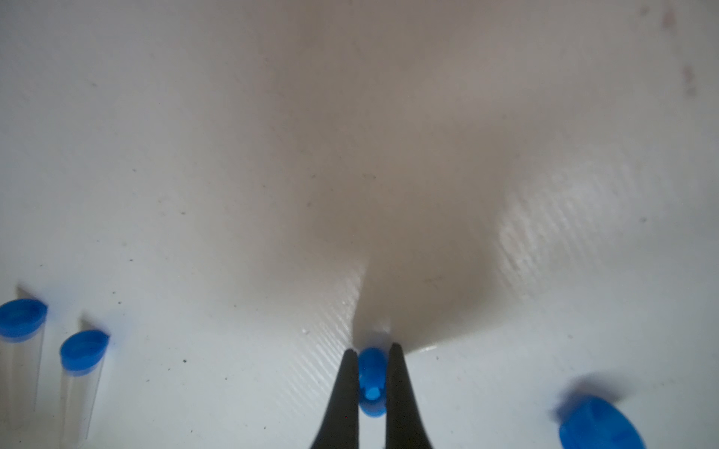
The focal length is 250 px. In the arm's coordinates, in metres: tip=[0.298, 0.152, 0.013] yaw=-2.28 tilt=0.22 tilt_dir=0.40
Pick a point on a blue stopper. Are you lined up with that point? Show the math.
Blue stopper: at (373, 359)
Going straight down, the gripper lands at: (368, 357)
Offset right in the image ≈ 0.002 m
Offset up in the image ≈ -0.002 m
Image right, in the arm's axes = (cos(yaw), sin(yaw)) = (cos(-2.28), sin(-2.28)) = (-0.651, -0.759)
Image up, in the arm's axes = (-sin(yaw), cos(yaw)) = (0.759, -0.651)
Move = offset right * image right + offset up * image up = 0.002 * (-0.651, -0.759) + (-0.002) * (0.759, -0.651) = (-0.003, 0.000) m
Target = tip + move = (0.298, 0.152) + (-0.003, 0.000) = (0.295, 0.152) m
Length of the move = sqrt((-0.003)^2 + 0.000^2) = 0.003 m
Lined up (within 0.02 m)? 0.003 < 0.02, so yes
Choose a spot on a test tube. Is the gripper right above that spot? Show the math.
Test tube: at (83, 348)
Going straight down, the gripper lands at: (368, 357)
Offset right in the image ≈ -0.144 m
Offset up in the image ≈ -0.021 m, ignoring height (the point only appears above the landing spot because of the viewpoint)
Image right, in the arm's axes = (cos(yaw), sin(yaw)) = (cos(-2.28), sin(-2.28)) = (-0.651, -0.759)
Image up, in the arm's axes = (-sin(yaw), cos(yaw)) = (0.759, -0.651)
Move = offset right * image right + offset up * image up = -0.144 * (-0.651, -0.759) + (-0.021) * (0.759, -0.651) = (0.078, 0.123) m
Target = tip + move = (0.298, 0.152) + (0.078, 0.123) = (0.376, 0.275) m
Length of the move = sqrt(0.078^2 + 0.123^2) = 0.146 m
Lined up (within 0.02 m)? 0.146 >= 0.02, so no
